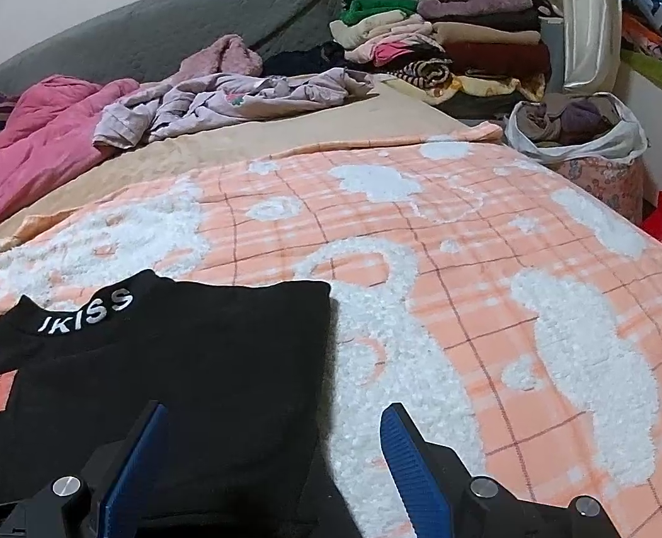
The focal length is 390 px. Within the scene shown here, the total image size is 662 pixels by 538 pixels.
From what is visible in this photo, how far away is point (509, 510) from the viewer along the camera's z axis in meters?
0.06

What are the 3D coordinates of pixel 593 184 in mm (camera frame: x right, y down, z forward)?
(890, -306, 1061)

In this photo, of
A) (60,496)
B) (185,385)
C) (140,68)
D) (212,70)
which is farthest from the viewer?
(140,68)

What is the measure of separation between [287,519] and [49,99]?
184.2 centimetres

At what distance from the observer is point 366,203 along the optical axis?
15.84 inches

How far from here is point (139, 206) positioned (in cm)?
45.5

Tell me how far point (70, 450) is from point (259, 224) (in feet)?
0.90

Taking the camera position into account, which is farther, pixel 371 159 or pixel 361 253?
pixel 371 159

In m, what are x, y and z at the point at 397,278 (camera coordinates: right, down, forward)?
(0.050, 0.006, 0.286)

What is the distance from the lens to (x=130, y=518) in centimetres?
6.5

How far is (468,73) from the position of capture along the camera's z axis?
1391 millimetres

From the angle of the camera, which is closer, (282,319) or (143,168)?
(282,319)

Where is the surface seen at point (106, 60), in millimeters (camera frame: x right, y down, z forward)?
(-1062, -1098, 1500)

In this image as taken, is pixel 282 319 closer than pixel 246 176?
Yes

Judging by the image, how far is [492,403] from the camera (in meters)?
0.18

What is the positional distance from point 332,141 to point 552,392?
0.54 meters

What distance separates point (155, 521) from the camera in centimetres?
13.4

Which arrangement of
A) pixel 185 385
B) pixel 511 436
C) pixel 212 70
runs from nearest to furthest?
1. pixel 511 436
2. pixel 185 385
3. pixel 212 70

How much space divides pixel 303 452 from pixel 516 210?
0.33m

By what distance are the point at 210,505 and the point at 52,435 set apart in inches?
4.63

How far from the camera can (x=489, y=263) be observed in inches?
11.57

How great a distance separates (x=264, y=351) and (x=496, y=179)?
1.200 feet

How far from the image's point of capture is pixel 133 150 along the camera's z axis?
0.84m
